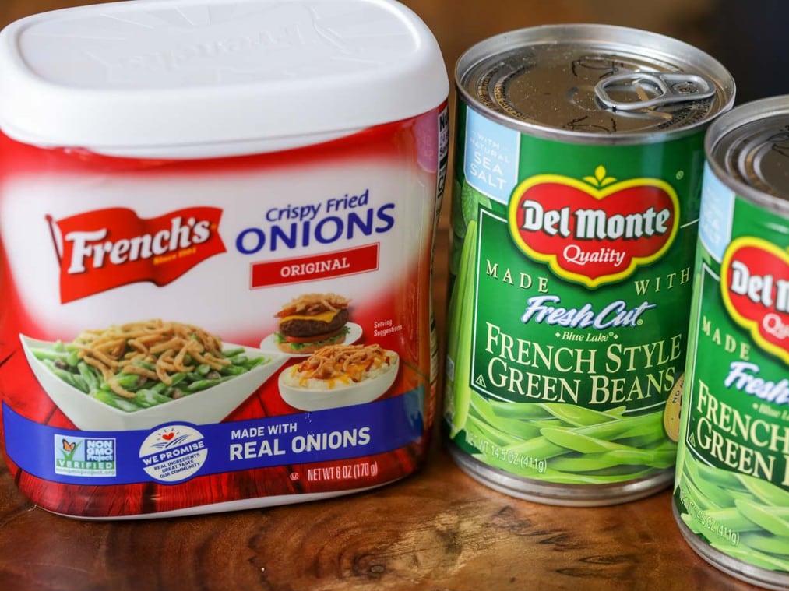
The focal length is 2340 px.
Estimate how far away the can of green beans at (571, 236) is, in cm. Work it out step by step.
Edge pixels: (598, 24), (580, 506)
Physical span ≈ 13.1 cm
Span in the image = √((598 - 580)² + (506 - 24)²) = 482 px
Distance from the camera = focal length × physical span / span in the image = 2340 × 13.1 / 482 = 63.6 cm
